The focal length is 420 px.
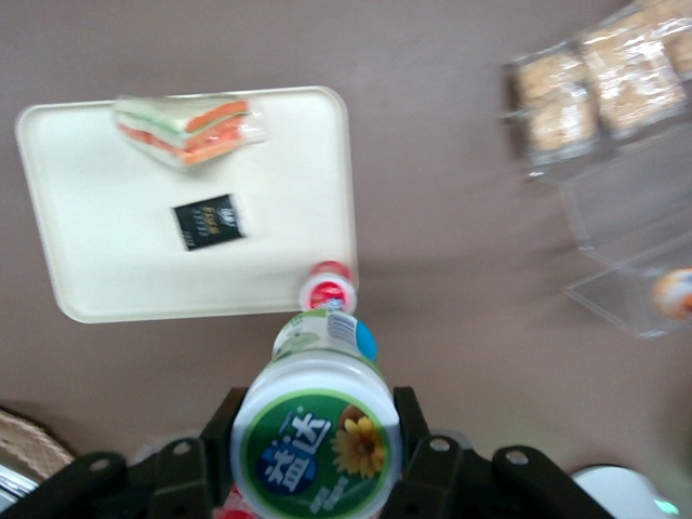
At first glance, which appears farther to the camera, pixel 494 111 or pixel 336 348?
pixel 494 111

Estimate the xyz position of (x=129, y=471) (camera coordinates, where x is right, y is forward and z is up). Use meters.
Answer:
(-0.056, 0.104, -0.053)

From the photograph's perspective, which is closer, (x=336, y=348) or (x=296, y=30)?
(x=336, y=348)

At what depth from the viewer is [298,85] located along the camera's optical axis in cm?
47.4

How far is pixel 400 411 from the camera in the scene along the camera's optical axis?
12.6 centimetres

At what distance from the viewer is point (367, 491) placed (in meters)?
0.126

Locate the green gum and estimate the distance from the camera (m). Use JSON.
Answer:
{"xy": [316, 438], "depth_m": 0.123}

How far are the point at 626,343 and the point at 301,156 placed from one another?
19.48 inches

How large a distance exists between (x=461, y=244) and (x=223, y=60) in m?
0.354

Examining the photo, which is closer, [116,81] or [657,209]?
[116,81]

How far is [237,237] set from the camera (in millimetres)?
505

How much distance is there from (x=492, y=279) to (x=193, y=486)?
19.44 inches

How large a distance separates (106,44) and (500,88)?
0.448 m

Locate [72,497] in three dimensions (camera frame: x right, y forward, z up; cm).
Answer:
(-5.9, 8.7, -5.0)

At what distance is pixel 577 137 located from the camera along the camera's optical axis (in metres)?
0.436

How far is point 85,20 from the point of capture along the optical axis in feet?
1.495

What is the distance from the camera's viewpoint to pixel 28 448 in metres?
0.561

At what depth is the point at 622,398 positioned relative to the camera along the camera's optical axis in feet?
1.894
